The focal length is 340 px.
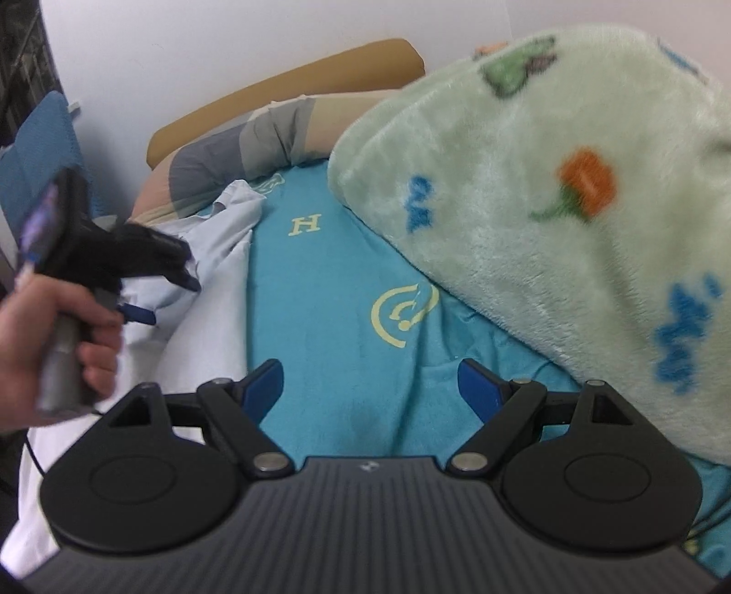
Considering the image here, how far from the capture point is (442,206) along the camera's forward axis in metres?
0.27

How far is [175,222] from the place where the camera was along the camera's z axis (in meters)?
0.52

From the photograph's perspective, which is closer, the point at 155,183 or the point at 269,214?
the point at 269,214

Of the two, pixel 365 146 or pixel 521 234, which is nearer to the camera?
pixel 521 234

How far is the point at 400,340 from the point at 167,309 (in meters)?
0.27

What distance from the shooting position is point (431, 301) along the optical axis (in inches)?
10.84

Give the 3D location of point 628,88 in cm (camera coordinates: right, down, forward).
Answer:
(17.1, -13.1, 14.9)

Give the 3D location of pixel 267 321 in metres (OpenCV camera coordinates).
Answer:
(-0.098, 0.035, 0.306)

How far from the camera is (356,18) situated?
0.77 meters

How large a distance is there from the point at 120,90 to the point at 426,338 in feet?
3.98

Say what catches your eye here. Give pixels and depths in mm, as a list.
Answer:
- shirt (214, 255): 387 mm
- bulky green fleece blanket (525, 182): 201 mm

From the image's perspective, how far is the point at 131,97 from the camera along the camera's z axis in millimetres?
777

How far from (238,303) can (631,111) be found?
362mm

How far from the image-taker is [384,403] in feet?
0.72

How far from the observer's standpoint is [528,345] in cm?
22.7

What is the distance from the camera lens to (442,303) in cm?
28.7

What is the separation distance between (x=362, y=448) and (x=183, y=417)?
143 millimetres

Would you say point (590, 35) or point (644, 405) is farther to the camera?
point (590, 35)
